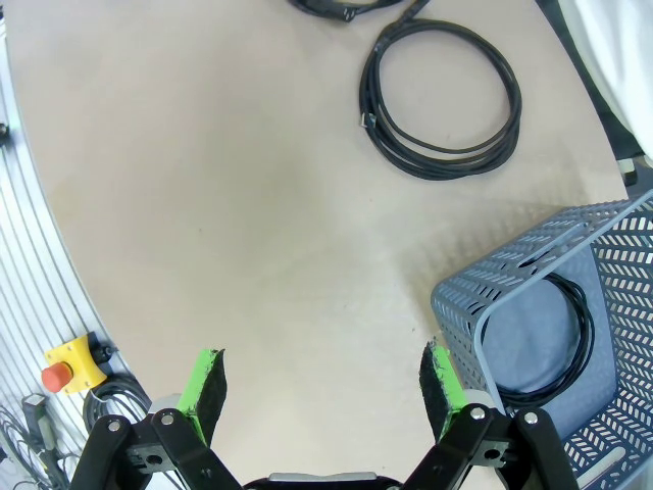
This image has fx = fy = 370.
[INFO] the red stop button at (66, 371) observed depth: 411 mm.
[INFO] point-to-point distance the surface at (37, 258)–the red stop button at (66, 371): 191 mm.
[INFO] depth at the surface at (224, 460): 352 mm.
[INFO] the surface at (555, 135) depth estimate: 331 mm.
[INFO] the surface at (381, 333) to the surface at (614, 92) dist: 373 mm.
[INFO] distance to the surface at (37, 258) minus distance to the surface at (614, 92): 170 mm.
[INFO] distance camera to the surface at (607, 224): 215 mm.
